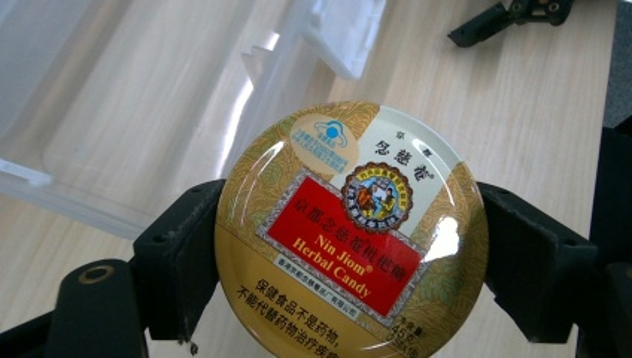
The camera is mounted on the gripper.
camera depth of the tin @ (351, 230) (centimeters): 8.0
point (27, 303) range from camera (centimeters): 22.0
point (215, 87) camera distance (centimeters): 26.1
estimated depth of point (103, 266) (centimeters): 6.5
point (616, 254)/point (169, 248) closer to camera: point (169, 248)
